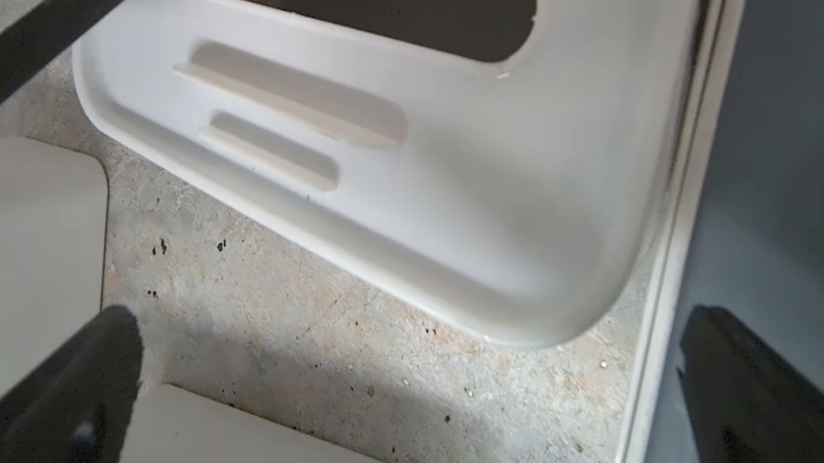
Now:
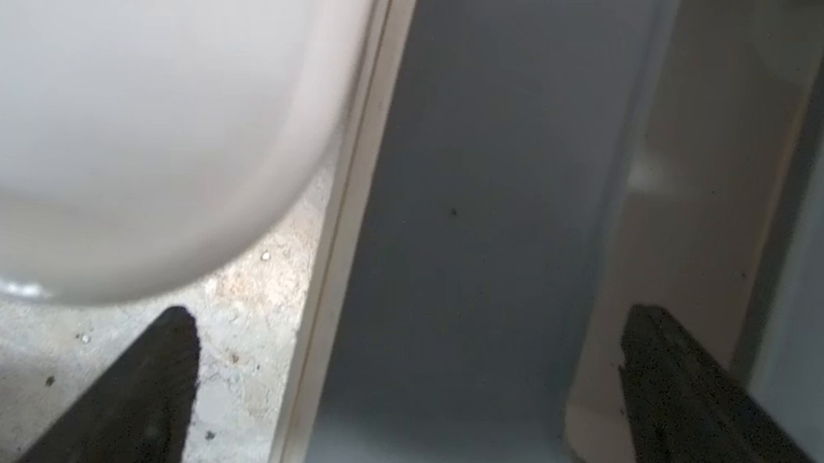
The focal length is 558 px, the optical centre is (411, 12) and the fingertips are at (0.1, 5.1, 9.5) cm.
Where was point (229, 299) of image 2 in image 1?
[574, 393]
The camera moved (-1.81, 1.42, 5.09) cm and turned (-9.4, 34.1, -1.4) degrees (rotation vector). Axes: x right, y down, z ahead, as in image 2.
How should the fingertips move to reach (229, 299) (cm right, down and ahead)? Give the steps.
Match in image 1: (574, 393)
Lens distortion: small, but non-square pixels can throw off triangulation
Depth by eye ≈ 15.2 cm
Right of the camera ≈ -4.9 cm
Down from the camera ≈ 7.3 cm
Offset = (right, down, depth) − fingertips = (-4.9, 7.3, 15.2) − (0.1, 5.1, 9.5) = (-5.0, 2.2, 5.7) cm
Between the fingers? no
